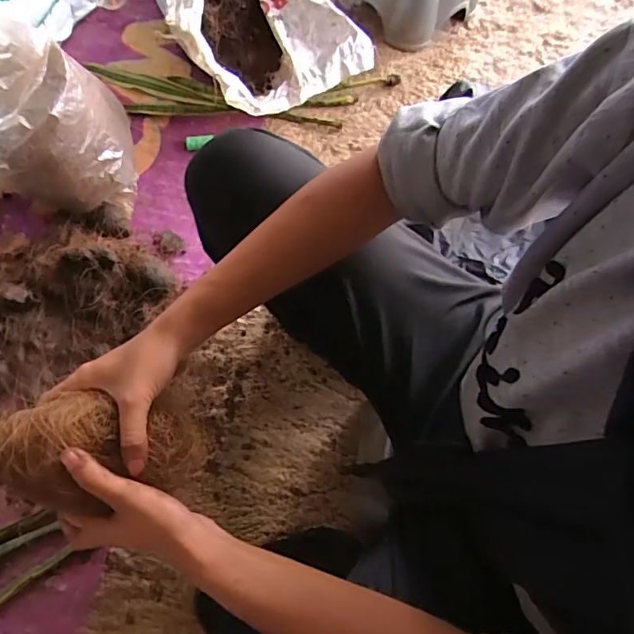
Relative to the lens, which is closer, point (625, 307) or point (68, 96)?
point (625, 307)

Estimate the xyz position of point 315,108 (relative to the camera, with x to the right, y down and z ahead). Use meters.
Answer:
(-0.009, -0.389, 0.904)

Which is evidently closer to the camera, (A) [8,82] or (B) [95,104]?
(A) [8,82]

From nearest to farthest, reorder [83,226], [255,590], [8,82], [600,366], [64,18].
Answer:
[600,366] < [255,590] < [8,82] < [83,226] < [64,18]

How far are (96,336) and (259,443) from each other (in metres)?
0.293

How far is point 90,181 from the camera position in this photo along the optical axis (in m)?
0.708

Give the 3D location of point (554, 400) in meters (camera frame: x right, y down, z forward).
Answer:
(0.129, 0.046, 0.290)

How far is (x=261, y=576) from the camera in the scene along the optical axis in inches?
13.07

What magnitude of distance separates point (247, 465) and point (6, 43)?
2.086ft

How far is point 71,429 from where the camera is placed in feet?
1.044

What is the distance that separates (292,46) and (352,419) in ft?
2.148

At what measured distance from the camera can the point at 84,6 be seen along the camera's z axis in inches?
36.79

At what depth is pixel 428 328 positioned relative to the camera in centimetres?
47.7

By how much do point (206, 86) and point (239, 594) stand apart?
2.821ft

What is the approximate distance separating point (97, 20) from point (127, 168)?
17.58 inches

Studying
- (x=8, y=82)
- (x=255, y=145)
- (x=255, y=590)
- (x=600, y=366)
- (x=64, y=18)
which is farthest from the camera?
(x=64, y=18)

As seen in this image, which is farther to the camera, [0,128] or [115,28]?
[115,28]

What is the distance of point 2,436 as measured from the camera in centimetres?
31.7

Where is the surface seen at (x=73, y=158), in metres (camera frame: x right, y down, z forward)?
(-0.362, -0.234, 0.667)

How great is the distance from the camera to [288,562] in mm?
353

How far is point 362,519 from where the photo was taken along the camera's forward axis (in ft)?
2.231

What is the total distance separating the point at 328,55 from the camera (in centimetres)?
87.3

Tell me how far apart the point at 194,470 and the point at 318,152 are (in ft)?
1.947
